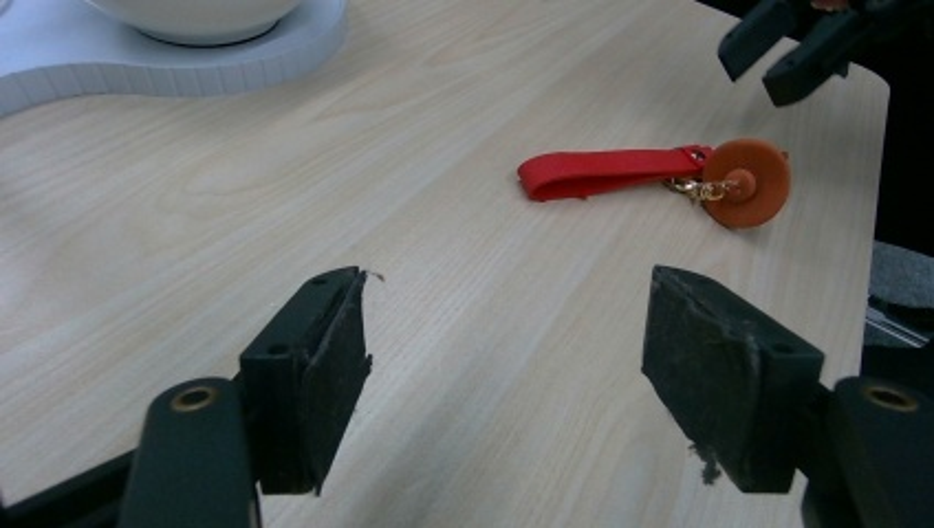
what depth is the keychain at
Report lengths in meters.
0.219 m
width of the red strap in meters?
0.018 m
